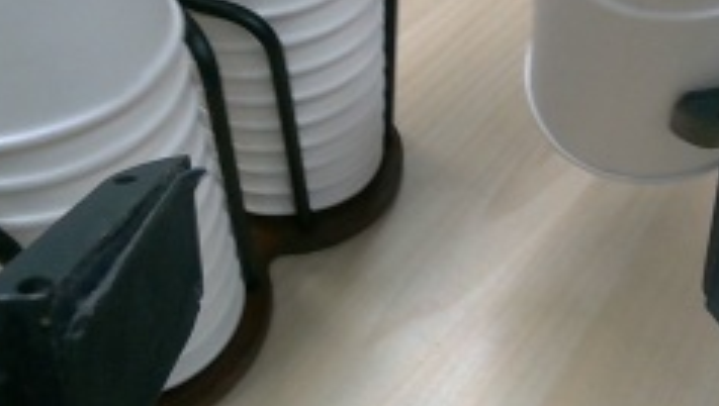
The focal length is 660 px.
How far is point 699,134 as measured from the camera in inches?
6.49

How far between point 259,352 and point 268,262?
1.70 inches

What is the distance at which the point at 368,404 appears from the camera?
0.26m

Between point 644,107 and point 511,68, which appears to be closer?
point 644,107

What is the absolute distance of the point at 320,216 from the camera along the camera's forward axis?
30.3 centimetres

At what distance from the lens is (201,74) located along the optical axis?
0.21 meters

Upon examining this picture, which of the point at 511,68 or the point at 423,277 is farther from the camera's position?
the point at 511,68

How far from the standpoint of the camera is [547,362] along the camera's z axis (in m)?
0.27

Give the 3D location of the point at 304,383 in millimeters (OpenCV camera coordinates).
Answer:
(-21, 70, 268)

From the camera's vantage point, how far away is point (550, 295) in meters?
0.29

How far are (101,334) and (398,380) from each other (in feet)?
0.67

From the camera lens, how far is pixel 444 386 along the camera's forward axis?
0.864ft

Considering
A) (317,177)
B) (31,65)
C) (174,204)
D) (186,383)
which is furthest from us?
(317,177)

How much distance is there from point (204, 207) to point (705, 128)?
15.5 cm

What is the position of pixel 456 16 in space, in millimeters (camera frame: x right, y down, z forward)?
(65, -125, 429)

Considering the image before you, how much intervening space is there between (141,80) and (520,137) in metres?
0.23

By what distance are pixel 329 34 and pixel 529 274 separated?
0.14 metres

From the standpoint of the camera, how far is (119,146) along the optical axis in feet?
0.58

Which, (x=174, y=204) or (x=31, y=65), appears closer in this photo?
(x=174, y=204)

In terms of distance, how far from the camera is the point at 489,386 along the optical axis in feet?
0.86

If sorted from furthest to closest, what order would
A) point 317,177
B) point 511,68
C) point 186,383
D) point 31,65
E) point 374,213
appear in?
point 511,68 > point 374,213 > point 317,177 > point 186,383 > point 31,65

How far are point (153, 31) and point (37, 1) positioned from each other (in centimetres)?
3.5

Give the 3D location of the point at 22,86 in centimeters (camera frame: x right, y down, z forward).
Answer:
(-7.7, -2.7, 15.4)
